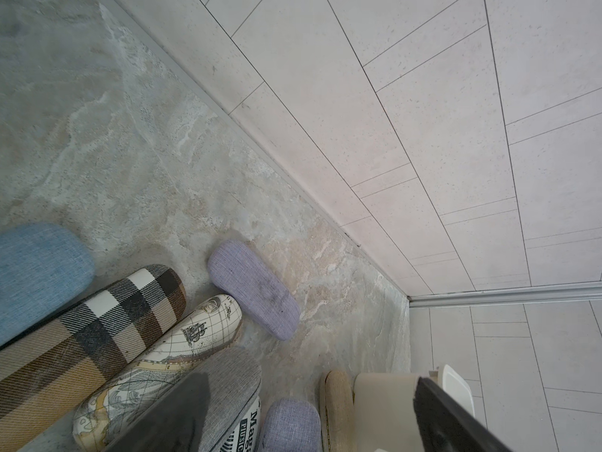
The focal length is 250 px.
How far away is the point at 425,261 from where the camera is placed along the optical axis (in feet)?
2.149

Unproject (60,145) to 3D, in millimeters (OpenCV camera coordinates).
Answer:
(-212, -67, 240)

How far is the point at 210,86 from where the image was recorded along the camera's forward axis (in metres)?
0.387

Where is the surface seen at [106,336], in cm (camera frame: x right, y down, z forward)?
(-14.9, 8.0, 20.0)

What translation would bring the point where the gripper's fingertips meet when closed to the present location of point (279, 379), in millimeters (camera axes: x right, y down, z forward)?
(-35, 151, 261)

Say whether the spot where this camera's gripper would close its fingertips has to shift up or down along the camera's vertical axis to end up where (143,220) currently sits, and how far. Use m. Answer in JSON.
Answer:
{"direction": "up", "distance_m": 0.059}

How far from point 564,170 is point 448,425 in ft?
1.662

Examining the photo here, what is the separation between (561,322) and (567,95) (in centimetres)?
58.1

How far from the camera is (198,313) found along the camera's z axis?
26.2 centimetres

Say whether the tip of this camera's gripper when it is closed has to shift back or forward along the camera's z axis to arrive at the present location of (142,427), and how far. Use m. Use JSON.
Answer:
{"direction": "back", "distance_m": 0.025}

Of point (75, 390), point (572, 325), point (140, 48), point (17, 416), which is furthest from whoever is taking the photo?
point (572, 325)

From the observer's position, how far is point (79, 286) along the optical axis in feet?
0.667

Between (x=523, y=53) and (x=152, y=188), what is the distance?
0.443 meters

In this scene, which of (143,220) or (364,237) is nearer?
(143,220)

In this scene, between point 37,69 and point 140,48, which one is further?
point 140,48

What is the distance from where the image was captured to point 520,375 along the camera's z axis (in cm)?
59.4

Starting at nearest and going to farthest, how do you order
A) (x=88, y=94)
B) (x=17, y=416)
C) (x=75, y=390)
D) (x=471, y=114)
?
1. (x=17, y=416)
2. (x=75, y=390)
3. (x=88, y=94)
4. (x=471, y=114)

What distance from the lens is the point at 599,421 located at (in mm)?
482

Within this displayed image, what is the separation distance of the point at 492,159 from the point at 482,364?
1.842 feet

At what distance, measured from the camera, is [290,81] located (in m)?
0.367

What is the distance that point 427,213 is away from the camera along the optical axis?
1.690 ft

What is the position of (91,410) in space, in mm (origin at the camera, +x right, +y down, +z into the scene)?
(-154, 128, 190)

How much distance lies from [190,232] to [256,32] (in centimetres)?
24.7

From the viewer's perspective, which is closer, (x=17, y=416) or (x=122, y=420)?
(x=17, y=416)

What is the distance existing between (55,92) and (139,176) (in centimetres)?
8.9

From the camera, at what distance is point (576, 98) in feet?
0.993

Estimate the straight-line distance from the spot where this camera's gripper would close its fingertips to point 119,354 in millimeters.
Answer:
193
